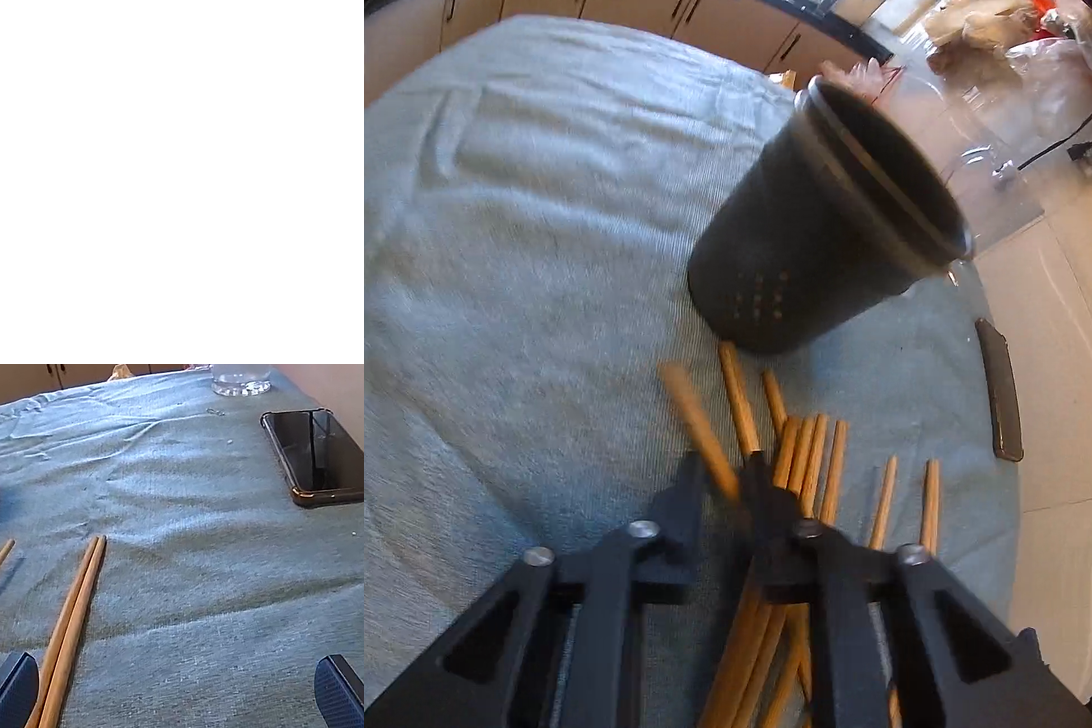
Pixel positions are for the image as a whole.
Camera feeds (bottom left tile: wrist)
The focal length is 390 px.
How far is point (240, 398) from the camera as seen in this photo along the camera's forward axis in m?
0.46

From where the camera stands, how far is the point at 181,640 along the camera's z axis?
0.654ft

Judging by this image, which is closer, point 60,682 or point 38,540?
point 60,682

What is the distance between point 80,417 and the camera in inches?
18.59

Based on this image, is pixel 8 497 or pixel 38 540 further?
pixel 8 497

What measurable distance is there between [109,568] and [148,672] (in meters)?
0.08

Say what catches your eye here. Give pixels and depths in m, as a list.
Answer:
- worktop [247, 619]: 0.204 m
- phone [322, 458]: 0.310 m

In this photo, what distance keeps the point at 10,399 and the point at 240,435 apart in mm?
1406

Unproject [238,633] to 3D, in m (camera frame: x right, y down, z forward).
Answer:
(0.030, 0.045, 0.198)

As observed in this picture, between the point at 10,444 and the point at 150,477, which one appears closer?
the point at 150,477

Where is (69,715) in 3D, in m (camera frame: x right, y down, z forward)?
(-0.054, 0.082, 0.170)

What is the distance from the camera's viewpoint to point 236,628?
0.20 meters

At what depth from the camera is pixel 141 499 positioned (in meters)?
0.31

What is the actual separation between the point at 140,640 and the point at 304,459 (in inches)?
8.14

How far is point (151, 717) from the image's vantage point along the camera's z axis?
166mm

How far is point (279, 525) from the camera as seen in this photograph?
263 mm

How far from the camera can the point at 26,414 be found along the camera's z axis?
20.62 inches

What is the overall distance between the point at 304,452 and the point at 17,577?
0.828 ft
